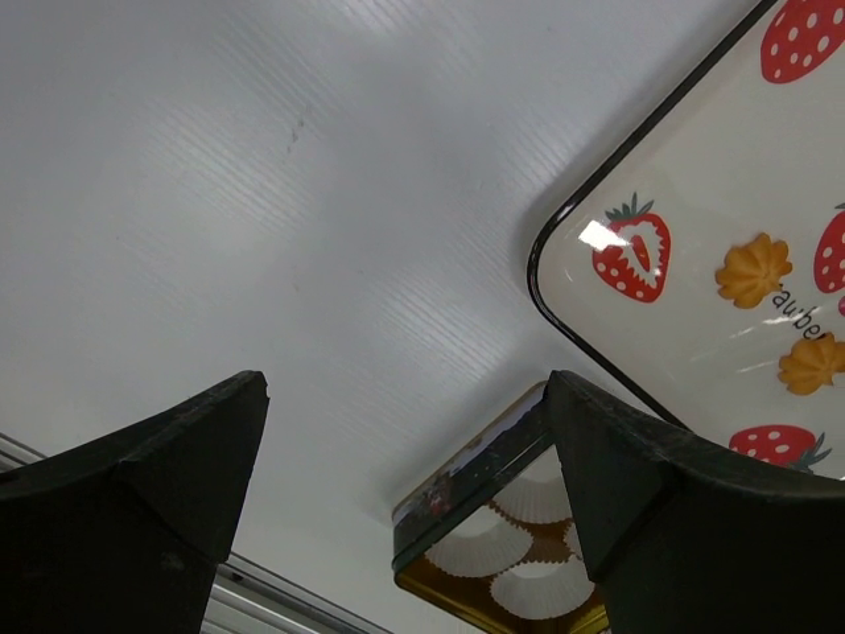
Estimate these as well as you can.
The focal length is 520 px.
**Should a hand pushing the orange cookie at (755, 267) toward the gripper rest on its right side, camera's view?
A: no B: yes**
B: yes

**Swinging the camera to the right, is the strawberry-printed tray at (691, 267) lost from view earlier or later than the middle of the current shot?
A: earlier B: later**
B: later

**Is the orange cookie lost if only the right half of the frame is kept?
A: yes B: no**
B: no

